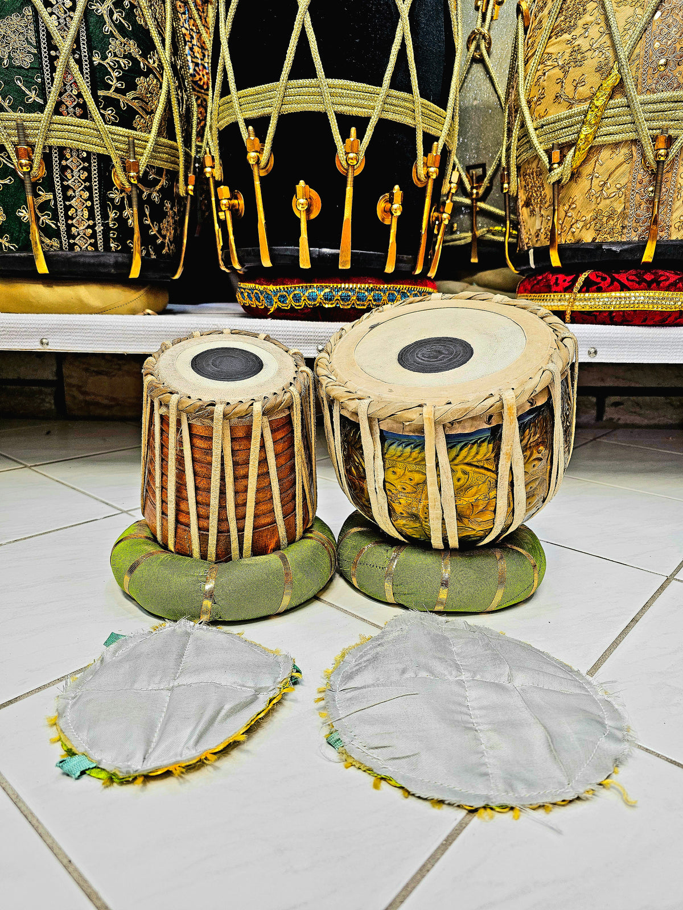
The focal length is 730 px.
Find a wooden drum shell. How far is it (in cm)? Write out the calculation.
Pixel: (239, 473)
Endpoints: (145, 493), (309, 470)
Apparent size = sqrt((309 - 145)^2 + (493 - 470)^2) = 166 px
Real size: about 15.7 cm
Depth = focal length * real size / apparent size = 730 * 15.7 / 166 = 69.0 cm
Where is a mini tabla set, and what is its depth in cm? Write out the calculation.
Pixel: (406, 540)
Endpoints: (142, 781), (566, 326)
Apparent size = sqrt((566 - 142)^2 + (781 - 326)^2) = 622 px
Real size: about 56.1 cm
Depth = focal length * real size / apparent size = 730 * 56.1 / 622 = 65.8 cm
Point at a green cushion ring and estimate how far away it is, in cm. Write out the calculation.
Pixel: (222, 580)
Endpoints: (116, 578), (333, 573)
Apparent size = sqrt((333 - 116)^2 + (578 - 573)^2) = 217 px
Real size: about 19.9 cm
Depth = focal length * real size / apparent size = 730 * 19.9 / 217 = 66.9 cm
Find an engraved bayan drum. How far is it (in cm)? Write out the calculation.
Pixel: (450, 415)
Endpoints: (335, 468), (576, 355)
Apparent size = sqrt((576 - 335)^2 + (468 - 355)^2) = 266 px
Real size: about 24.3 cm
Depth = focal length * real size / apparent size = 730 * 24.3 / 266 = 66.7 cm
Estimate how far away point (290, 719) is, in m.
0.556
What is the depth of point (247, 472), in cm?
67.7
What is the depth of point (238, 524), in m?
0.687
